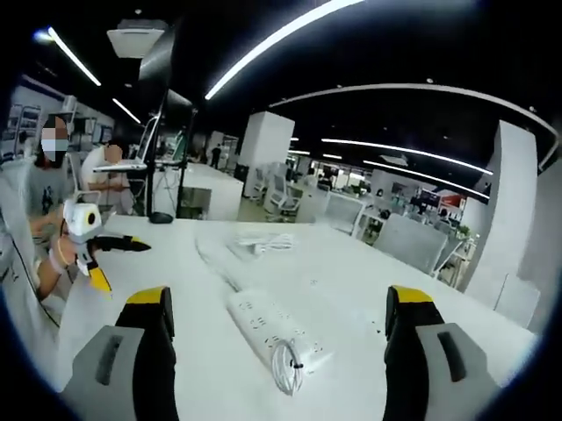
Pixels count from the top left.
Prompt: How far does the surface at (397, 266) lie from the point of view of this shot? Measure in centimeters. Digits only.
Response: 69.6

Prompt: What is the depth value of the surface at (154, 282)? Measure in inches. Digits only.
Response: 12.3

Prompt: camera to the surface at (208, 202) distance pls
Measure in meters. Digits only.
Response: 2.116

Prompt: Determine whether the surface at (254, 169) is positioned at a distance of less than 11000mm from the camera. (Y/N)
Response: Y.

